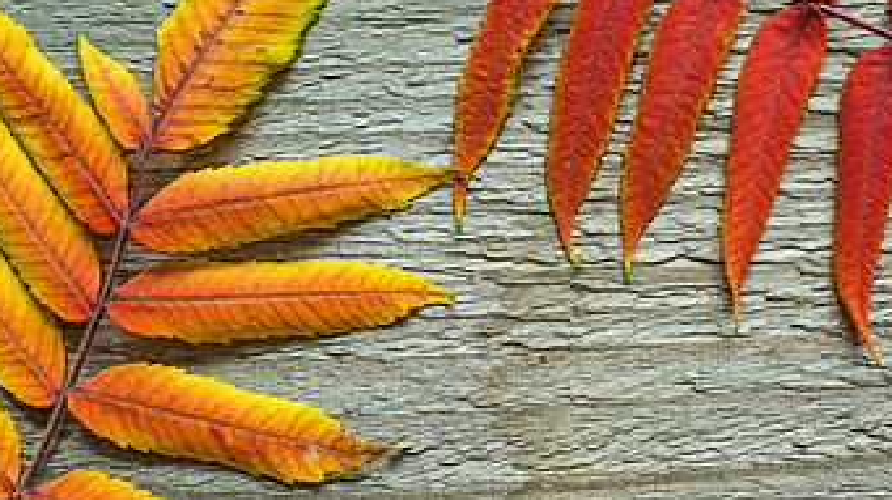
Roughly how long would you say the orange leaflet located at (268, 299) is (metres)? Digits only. 0.084
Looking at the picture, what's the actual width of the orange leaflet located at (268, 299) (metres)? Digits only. 0.018
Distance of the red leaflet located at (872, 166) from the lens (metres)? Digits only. 0.270
